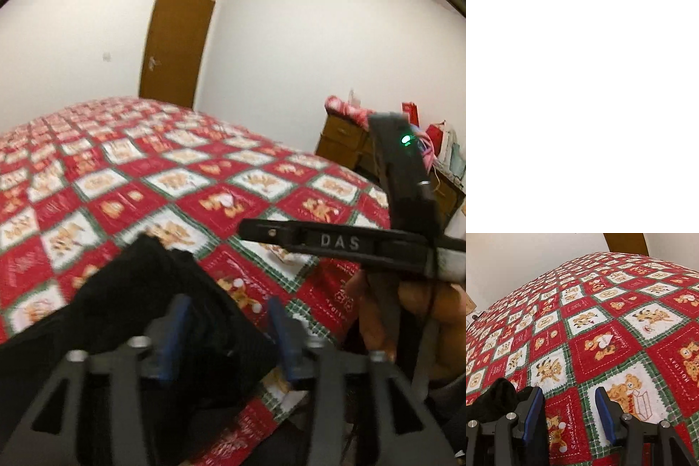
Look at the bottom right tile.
Query: Kindly provide the distance between point (566, 255) and the bedspread located at (610, 335). [m]
Result: Looks like 2.320 metres.
Query: If you measured from the camera, how much farther would point (536, 243) be than point (628, 363) in m?
Result: It's 1.454 metres deeper.
Query: How far from the camera would you say the bedspread located at (610, 335) is in m?
Result: Close to 0.207 metres.
Query: Report the depth value at point (604, 301). [m]
Result: 0.318 metres, roughly.
Query: Point (566, 255) further away than point (606, 292)? (Y/N)
Result: Y
Query: need distance point (574, 373) to point (628, 363)
[m]
Result: ~0.075 metres
Query: Give the depth of point (574, 373) relative to the camera. [m]
Result: It's 0.188 metres away.
Query: distance from camera to point (589, 341) in m?
Result: The camera is 0.222 metres from point (589, 341).
